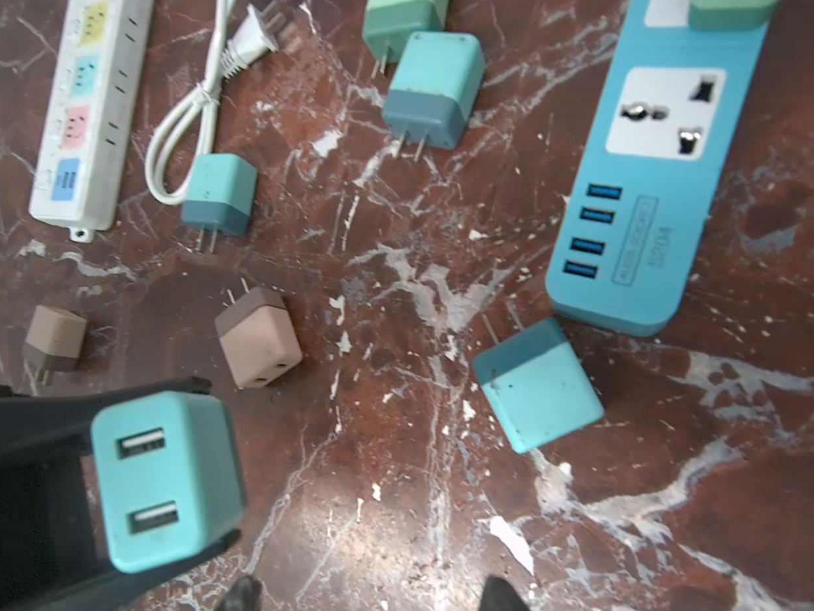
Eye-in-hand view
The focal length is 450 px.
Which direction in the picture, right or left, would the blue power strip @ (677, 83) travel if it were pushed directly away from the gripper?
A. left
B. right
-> B
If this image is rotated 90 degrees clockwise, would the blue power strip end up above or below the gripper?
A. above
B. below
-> B
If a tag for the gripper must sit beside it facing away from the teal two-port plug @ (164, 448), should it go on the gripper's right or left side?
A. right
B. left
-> A
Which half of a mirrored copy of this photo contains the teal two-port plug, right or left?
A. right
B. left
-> A
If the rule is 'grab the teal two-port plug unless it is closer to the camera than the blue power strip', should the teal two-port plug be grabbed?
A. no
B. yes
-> A
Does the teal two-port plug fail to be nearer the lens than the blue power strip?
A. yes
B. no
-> B
